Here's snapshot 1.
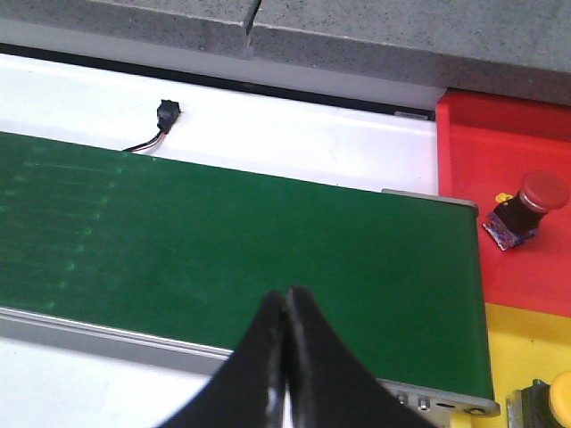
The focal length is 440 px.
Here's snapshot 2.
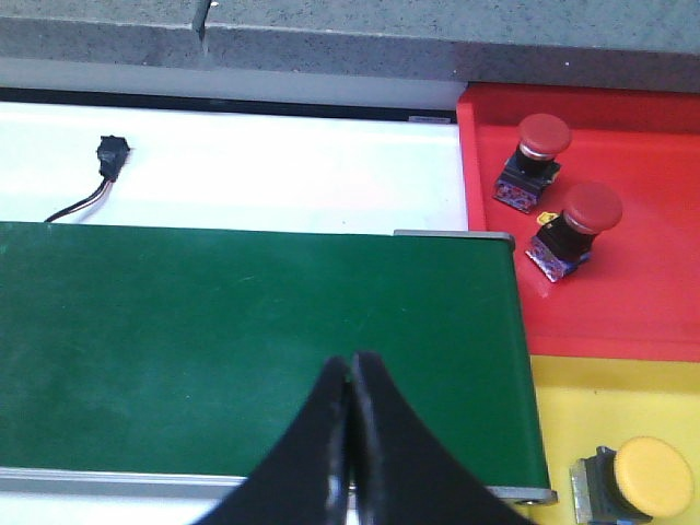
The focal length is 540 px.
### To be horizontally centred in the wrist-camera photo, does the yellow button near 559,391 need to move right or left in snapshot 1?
left

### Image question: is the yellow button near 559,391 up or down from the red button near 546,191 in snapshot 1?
down

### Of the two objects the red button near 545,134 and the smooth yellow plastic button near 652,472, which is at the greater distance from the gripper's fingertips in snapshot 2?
red button

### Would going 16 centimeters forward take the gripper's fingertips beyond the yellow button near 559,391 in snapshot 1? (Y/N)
Y

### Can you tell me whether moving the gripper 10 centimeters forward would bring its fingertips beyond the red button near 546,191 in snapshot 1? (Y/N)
N

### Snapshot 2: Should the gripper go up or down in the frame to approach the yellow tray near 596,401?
down

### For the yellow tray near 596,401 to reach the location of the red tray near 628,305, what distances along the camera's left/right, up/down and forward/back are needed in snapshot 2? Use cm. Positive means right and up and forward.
4.0, 6.0, 3.6

